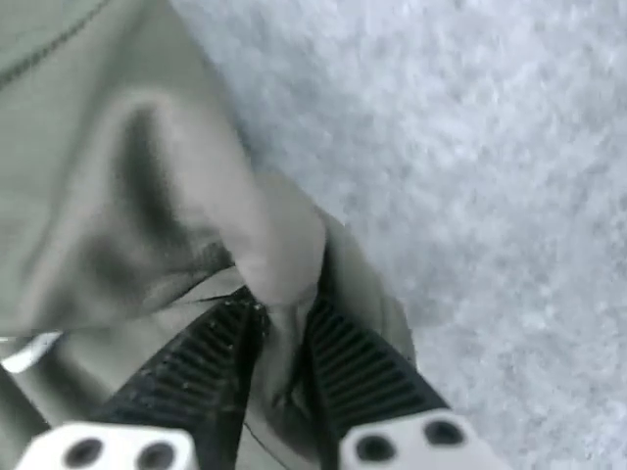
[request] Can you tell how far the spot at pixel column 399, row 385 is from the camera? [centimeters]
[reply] 9.0 centimeters.
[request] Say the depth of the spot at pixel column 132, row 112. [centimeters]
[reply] 11.5 centimeters.
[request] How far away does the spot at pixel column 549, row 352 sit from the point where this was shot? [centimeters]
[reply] 15.7 centimeters.
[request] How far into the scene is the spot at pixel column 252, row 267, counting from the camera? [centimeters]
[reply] 11.8 centimeters.
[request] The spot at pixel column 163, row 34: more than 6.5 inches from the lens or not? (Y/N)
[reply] N.
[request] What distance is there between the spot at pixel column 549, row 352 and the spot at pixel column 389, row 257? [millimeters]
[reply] 69 millimeters.
